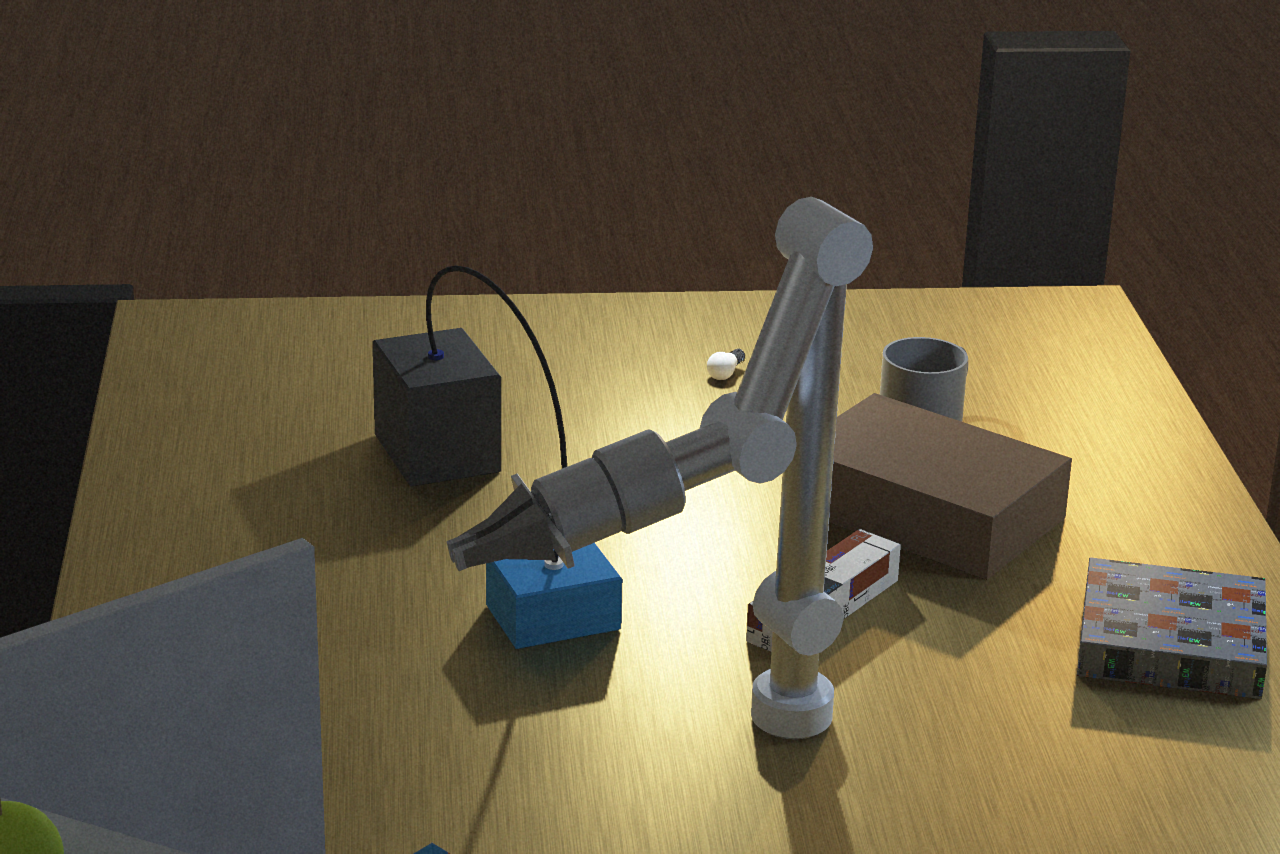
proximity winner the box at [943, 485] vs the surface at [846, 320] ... box at [943, 485]
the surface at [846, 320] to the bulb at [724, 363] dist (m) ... 0.23
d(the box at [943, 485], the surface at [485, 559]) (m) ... 0.66
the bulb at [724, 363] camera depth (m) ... 2.86
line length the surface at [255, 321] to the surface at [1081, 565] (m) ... 1.00
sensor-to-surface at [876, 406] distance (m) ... 2.67
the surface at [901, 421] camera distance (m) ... 2.65
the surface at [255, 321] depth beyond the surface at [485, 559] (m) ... 0.97
